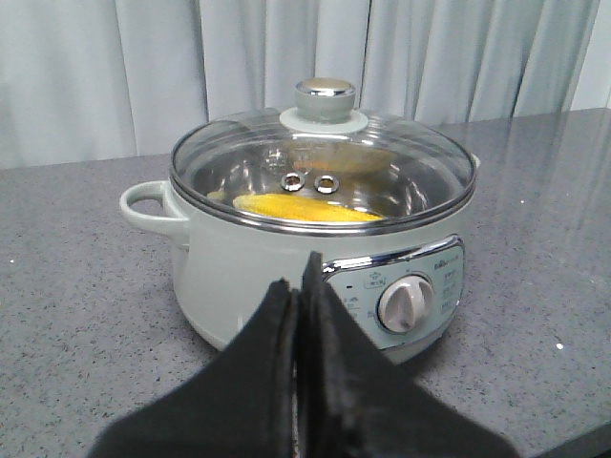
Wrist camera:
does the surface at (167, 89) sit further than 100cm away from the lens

no

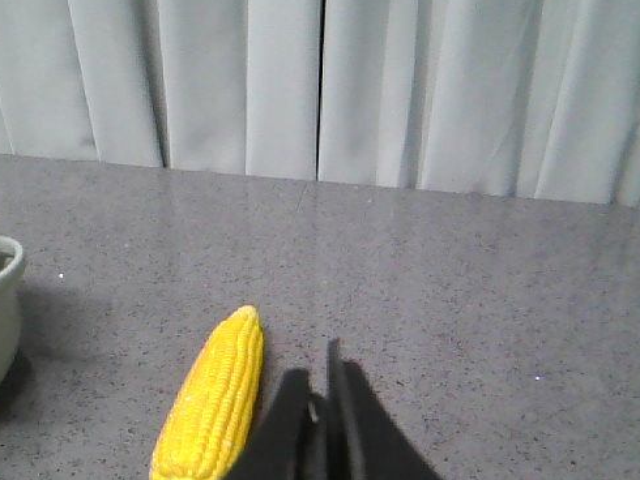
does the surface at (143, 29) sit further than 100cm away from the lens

no

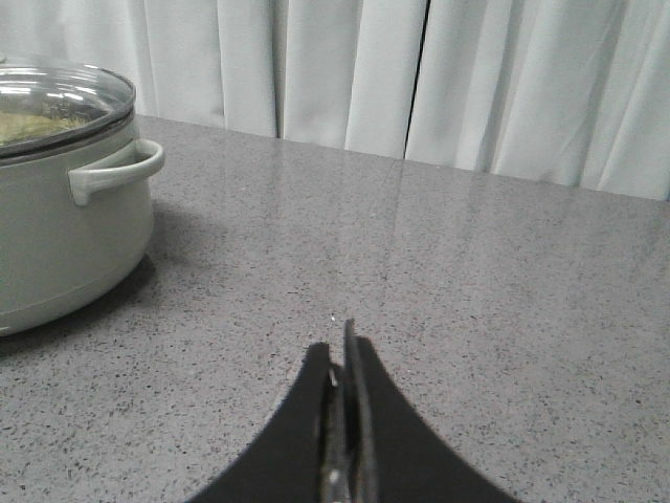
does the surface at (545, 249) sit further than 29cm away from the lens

yes

